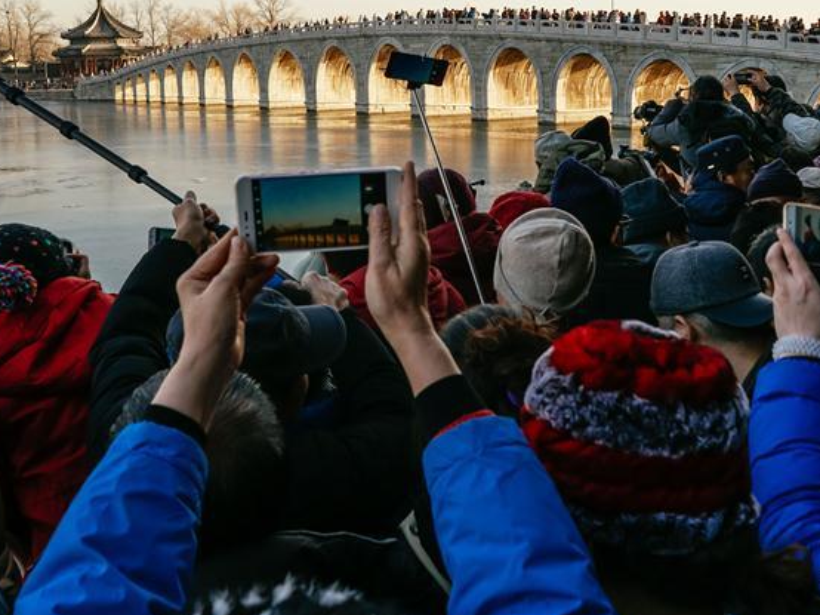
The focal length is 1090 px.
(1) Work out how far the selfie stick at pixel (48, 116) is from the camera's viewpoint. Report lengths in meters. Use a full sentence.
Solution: Relative to the camera, the selfie stick at pixel (48, 116) sits at a depth of 2.684m.
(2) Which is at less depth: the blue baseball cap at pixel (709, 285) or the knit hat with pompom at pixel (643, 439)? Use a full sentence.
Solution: Comparing the blue baseball cap at pixel (709, 285) and the knit hat with pompom at pixel (643, 439), the smaller distance from the camera belongs to the knit hat with pompom.
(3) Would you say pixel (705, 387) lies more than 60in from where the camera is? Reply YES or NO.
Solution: NO
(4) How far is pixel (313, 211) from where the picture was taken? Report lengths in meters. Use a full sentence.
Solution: From the lens, pixel (313, 211) is about 1.626m away.
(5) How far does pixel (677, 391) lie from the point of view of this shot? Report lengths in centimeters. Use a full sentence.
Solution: The camera is separated from pixel (677, 391) by 115.8cm.
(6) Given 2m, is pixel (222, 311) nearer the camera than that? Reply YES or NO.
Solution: YES
